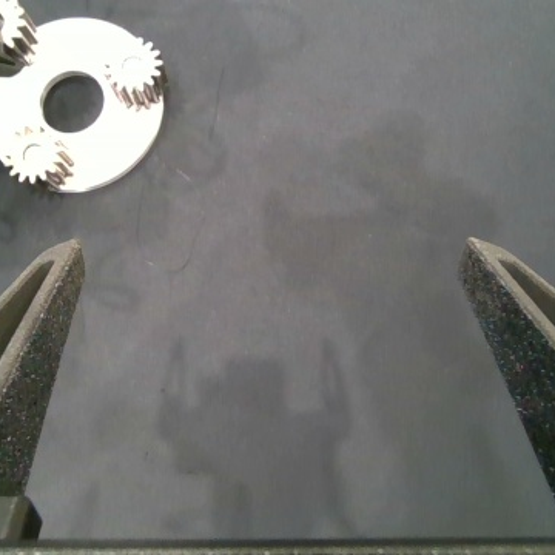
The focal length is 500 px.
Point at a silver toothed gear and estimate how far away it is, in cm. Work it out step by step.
Location: (39, 161)
Endpoints: (12, 142), (67, 180)
Apparent size = sqrt((67 - 12)**2 + (180 - 142)**2) = 67 px
True size ~ 4.6 cm
Distance from the camera = focal length * true size / apparent size = 500 * 4.6 / 67 = 34.3 cm
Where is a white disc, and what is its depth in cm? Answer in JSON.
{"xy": [80, 43], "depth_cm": 38.1}
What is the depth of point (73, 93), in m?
0.384
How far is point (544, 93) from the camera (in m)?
0.366
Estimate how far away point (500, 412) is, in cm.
34.0
